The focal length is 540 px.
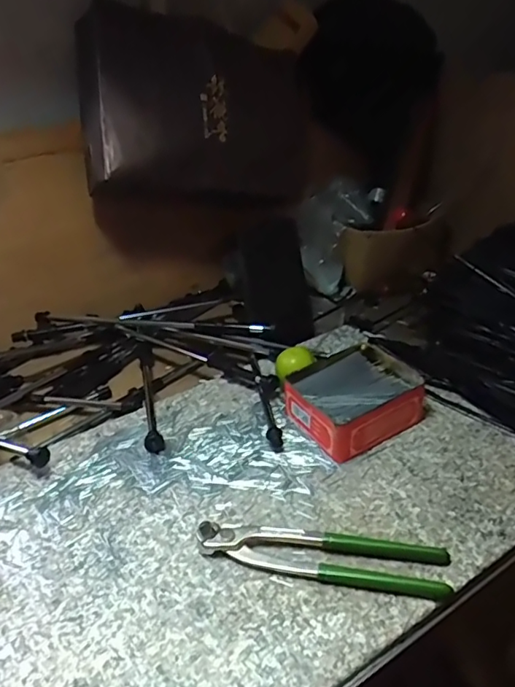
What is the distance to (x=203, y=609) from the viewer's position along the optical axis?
0.408 meters

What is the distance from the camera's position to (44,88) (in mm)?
737

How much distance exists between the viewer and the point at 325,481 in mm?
511

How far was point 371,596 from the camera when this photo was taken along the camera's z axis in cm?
41.1

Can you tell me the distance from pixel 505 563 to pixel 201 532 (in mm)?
250

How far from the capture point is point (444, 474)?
513 millimetres

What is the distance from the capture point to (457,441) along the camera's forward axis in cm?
54.7

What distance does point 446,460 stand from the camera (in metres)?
0.527

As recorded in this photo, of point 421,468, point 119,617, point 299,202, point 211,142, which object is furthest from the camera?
point 299,202

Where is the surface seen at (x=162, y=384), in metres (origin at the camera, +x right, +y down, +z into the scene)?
(-0.123, 0.053, 0.689)

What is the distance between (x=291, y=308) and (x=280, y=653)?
17.44 inches

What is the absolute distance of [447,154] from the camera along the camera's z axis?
89.6 cm

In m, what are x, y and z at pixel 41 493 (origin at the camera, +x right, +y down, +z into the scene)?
(-0.210, 0.146, 0.520)

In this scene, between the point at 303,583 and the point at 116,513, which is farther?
the point at 116,513

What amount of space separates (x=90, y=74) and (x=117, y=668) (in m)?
0.625

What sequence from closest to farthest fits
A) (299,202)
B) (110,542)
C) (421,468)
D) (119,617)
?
(119,617)
(110,542)
(421,468)
(299,202)

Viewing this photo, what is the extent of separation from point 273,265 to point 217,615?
0.448 m

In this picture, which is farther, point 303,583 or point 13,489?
point 13,489

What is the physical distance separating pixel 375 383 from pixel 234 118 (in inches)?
15.67

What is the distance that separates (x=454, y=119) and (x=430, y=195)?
0.439ft

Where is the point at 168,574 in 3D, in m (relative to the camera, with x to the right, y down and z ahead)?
(-0.073, 0.188, 0.437)

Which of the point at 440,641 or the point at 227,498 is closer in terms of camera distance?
the point at 227,498

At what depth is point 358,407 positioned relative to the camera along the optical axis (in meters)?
0.555
